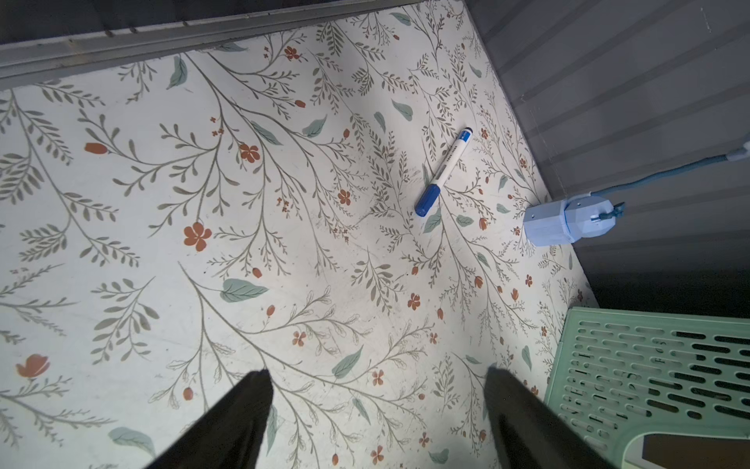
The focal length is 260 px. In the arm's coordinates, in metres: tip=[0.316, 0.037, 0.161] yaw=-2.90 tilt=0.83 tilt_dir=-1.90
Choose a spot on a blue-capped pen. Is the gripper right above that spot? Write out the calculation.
Blue-capped pen: pixel (444, 172)
Going straight down, the gripper lands at: (285, 332)
Error right in the image ≈ 0.167 m
Error up in the image ≈ 0.161 m
Image right, in the arm's axes = (cos(yaw), sin(yaw)) = (cos(-2.90), sin(-2.90)) = (-0.971, -0.239)
Image up, in the arm's axes = (-sin(yaw), cos(yaw)) = (0.239, -0.971)
Move = error right × image right + error up × image up = 0.167 × (-0.971, -0.239) + 0.161 × (0.239, -0.971) = (-0.124, -0.196) m
Target = tip + move = (0.316, 0.037) + (-0.124, -0.196) = (0.192, -0.159) m
Length of the move = √((-0.124)² + (-0.196)²) = 0.232 m
Lined up (within 0.02 m)? 0.232 ≥ 0.02, so no
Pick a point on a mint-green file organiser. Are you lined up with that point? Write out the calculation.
Mint-green file organiser: pixel (649, 366)
Going straight down, the gripper lands at: (285, 332)
Error right in the image ≈ 0.403 m
Error up in the image ≈ -0.051 m
Image right, in the arm's axes = (cos(yaw), sin(yaw)) = (cos(-2.90), sin(-2.90)) = (-0.971, -0.239)
Image up, in the arm's axes = (-sin(yaw), cos(yaw)) = (0.239, -0.971)
Move = error right × image right + error up × image up = 0.403 × (-0.971, -0.239) + (-0.051) × (0.239, -0.971) = (-0.404, -0.047) m
Target = tip + move = (0.316, 0.037) + (-0.404, -0.047) = (-0.088, -0.010) m
Length of the move = √((-0.404)² + (-0.047)²) = 0.407 m
Lined up (within 0.02 m)? 0.407 ≥ 0.02, so no
